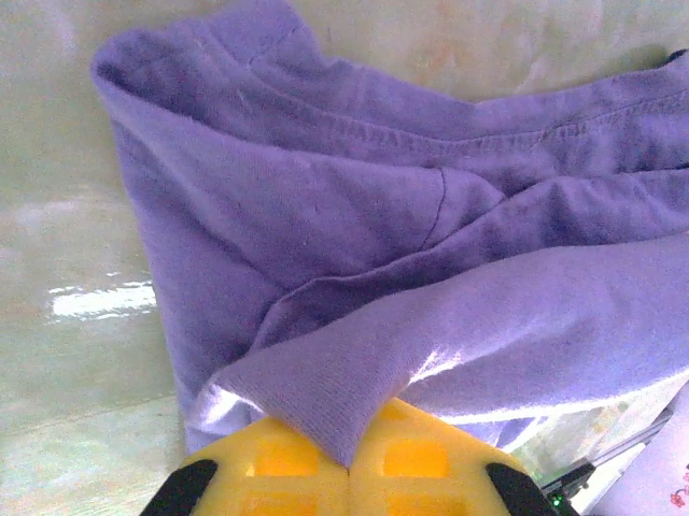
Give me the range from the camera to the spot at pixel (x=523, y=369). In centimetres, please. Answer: Maybe 14.9 centimetres.
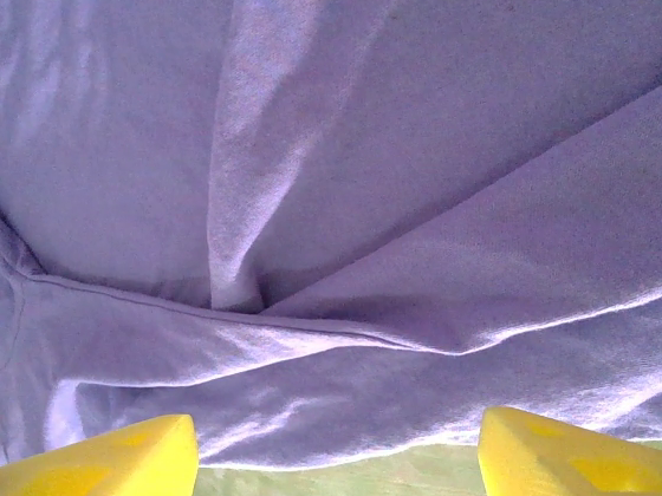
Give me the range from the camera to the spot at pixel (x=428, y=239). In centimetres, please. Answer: Maybe 14.7 centimetres.
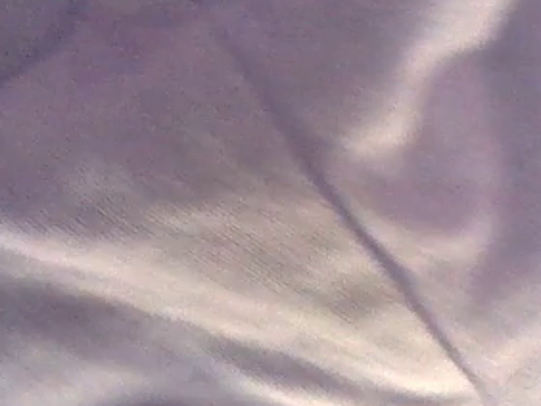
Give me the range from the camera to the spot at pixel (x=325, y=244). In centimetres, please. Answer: Maybe 13.7 centimetres.
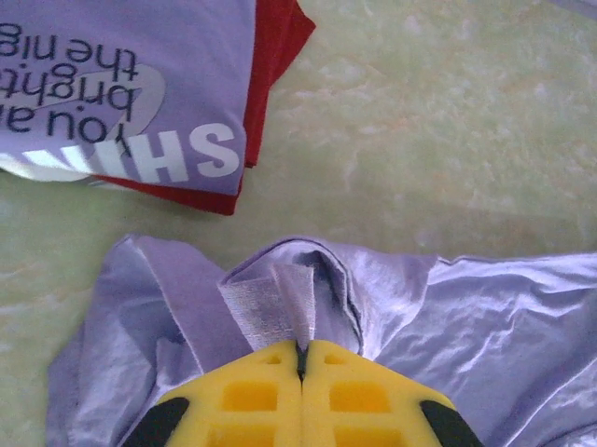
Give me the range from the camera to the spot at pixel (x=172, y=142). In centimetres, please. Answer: Maybe 20.7 centimetres.
